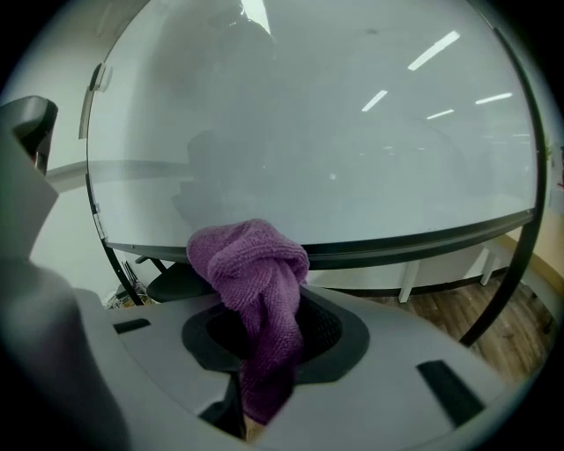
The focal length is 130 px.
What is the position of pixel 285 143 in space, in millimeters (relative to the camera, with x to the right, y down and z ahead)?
(24, -198, 305)

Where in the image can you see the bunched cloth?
(250,255)

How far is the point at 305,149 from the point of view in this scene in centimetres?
29.9

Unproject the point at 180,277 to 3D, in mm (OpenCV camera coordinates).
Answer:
(-625, 367, 721)

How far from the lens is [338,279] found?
0.793 m

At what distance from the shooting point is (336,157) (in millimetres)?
286

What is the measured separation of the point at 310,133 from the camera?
0.286 m

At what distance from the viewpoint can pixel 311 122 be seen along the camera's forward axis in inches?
10.98

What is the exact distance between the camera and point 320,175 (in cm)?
30.7

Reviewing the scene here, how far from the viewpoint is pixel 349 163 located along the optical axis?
28.1 centimetres

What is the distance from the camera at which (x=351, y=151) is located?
273 millimetres

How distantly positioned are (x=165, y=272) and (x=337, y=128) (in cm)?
123.5
